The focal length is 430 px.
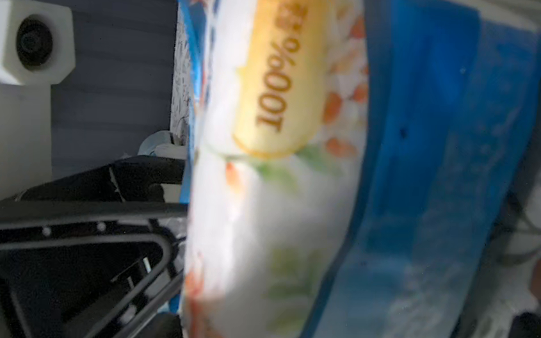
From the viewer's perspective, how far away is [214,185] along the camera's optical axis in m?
0.08

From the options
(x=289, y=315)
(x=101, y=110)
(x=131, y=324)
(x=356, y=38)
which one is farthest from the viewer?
(x=101, y=110)

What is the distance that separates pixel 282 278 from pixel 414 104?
1.50 inches

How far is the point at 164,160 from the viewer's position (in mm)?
221

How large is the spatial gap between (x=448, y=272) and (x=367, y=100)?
1.78 inches

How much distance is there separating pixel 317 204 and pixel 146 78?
0.75 meters

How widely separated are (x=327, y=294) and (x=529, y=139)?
0.179 feet

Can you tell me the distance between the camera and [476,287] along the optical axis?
0.11m

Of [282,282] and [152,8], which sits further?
[152,8]

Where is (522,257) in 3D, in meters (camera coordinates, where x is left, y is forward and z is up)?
(-0.057, 0.093, -0.019)

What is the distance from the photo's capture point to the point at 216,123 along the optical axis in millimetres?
76

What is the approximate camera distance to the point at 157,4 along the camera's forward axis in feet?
2.59

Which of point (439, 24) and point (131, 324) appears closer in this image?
point (439, 24)

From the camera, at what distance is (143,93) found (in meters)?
0.78

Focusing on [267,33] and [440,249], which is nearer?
[267,33]

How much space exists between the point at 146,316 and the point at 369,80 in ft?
0.33

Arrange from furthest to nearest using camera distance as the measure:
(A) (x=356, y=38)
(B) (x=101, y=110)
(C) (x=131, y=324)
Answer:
(B) (x=101, y=110), (C) (x=131, y=324), (A) (x=356, y=38)

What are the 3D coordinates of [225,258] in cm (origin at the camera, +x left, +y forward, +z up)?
(0.7, 8.3, -1.4)

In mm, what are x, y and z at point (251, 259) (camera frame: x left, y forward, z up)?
(3, 82, -14)

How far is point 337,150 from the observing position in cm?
7.4

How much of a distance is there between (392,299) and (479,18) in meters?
0.06

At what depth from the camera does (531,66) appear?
7.4 cm

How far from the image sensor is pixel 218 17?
7.2 centimetres
